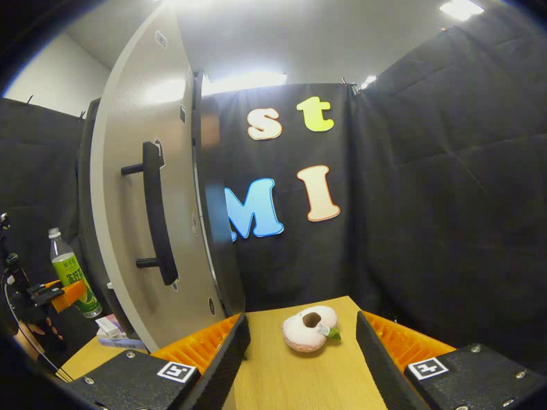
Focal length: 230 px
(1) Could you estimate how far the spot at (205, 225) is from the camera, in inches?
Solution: The depth is 17.6in.
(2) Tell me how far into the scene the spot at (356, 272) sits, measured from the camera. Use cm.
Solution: It's roughly 96.4cm from the lens.
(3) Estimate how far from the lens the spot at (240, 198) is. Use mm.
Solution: 1011mm from the camera.
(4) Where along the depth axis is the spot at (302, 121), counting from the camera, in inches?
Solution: I'd estimate 43.1in.
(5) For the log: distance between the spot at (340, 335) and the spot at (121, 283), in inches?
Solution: It's about 24.9in.
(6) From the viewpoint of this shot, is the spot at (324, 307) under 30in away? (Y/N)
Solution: Y.
